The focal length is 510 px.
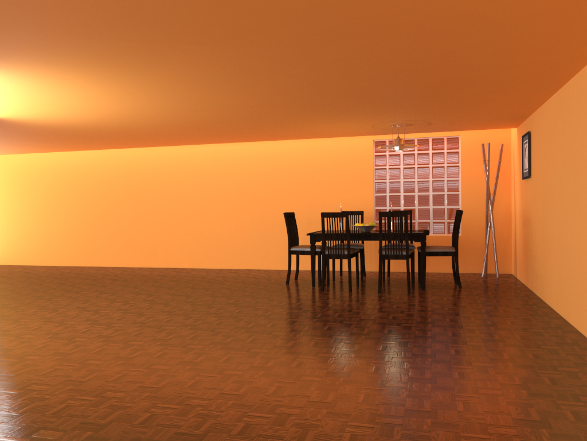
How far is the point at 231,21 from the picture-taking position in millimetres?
2340

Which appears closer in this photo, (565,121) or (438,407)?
(438,407)

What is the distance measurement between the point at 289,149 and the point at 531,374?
4.86m

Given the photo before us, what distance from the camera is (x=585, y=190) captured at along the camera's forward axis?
3.23 m

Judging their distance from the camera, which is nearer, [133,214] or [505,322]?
[505,322]

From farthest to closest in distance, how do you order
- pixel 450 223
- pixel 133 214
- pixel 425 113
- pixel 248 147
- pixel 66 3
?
1. pixel 133 214
2. pixel 248 147
3. pixel 450 223
4. pixel 425 113
5. pixel 66 3

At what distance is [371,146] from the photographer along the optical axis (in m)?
6.63

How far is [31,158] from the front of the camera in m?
8.03

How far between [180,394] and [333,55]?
1973 mm

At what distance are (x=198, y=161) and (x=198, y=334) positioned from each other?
420 centimetres

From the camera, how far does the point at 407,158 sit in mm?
6524

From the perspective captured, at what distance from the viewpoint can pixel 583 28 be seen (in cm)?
252

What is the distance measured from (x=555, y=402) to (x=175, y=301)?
339 centimetres

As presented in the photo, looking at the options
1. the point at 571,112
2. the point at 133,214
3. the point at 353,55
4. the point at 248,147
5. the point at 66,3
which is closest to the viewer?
the point at 66,3

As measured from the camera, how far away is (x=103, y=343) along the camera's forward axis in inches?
129

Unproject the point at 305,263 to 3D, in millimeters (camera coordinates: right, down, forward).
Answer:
(160, 580, 6908)

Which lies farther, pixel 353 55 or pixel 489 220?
pixel 489 220

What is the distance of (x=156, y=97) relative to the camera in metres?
3.92

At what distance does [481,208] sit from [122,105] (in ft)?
14.3

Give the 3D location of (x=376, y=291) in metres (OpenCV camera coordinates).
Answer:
(0.83, 0.71, 5.07)

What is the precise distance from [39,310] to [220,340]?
2.04m

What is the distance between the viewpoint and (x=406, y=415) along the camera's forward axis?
2076 mm

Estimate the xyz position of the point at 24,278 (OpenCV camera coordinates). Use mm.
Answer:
(-3443, 744, 6502)
